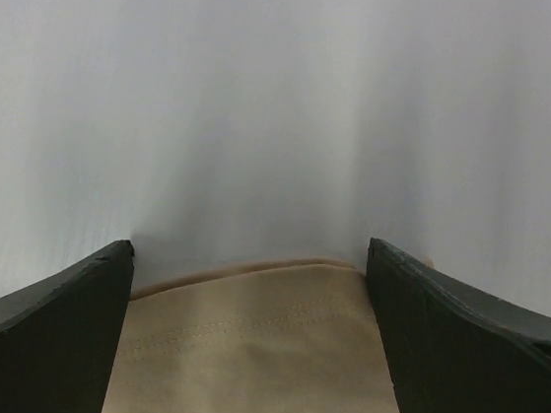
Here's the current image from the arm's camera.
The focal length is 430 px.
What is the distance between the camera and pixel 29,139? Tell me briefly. The z-distance from the camera to pixel 29,139 is 6.0 inches.
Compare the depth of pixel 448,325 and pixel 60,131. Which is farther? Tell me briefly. Looking at pixel 448,325 and pixel 60,131, the one further back is pixel 60,131.
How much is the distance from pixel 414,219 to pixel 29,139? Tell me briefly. The vector from pixel 414,219 to pixel 29,139 has a length of 5.7 inches.
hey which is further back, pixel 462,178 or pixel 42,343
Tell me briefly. Of pixel 462,178 and pixel 42,343, the more distant from the viewpoint is pixel 462,178.
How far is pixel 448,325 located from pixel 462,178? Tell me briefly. Pixel 448,325 and pixel 462,178 are 3.3 inches apart.
